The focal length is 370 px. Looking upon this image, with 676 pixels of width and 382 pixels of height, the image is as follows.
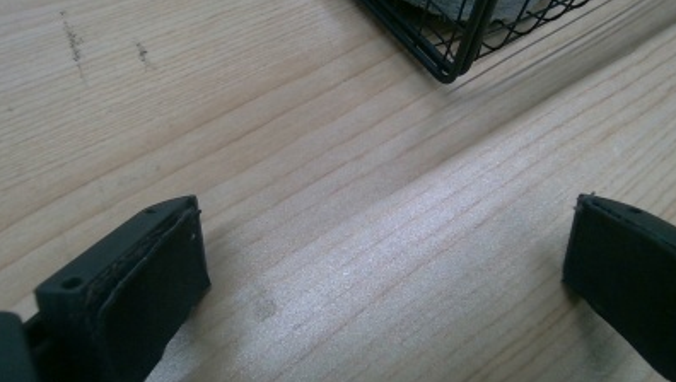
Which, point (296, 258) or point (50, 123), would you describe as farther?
point (50, 123)

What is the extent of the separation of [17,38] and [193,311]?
0.129 metres

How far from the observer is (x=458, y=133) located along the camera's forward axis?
118 mm

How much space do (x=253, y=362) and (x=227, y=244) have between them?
0.032m

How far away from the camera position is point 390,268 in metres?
0.100

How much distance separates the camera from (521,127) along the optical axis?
11.9cm

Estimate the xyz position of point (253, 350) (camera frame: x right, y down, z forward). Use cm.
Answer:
(-2.1, 3.9, 9.2)

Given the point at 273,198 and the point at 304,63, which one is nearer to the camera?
the point at 273,198

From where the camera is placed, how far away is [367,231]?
0.105m

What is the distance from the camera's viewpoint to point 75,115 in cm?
12.4

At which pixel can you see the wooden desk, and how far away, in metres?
(325, 154), 0.116 metres

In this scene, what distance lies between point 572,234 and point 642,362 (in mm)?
38

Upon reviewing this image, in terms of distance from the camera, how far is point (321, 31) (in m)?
0.140

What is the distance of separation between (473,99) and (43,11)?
0.168m

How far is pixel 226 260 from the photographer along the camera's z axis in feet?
0.334

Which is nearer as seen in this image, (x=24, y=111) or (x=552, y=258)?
(x=552, y=258)

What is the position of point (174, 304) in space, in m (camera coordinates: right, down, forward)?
(-0.032, 0.022, 0.073)

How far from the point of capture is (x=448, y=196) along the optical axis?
0.357 ft
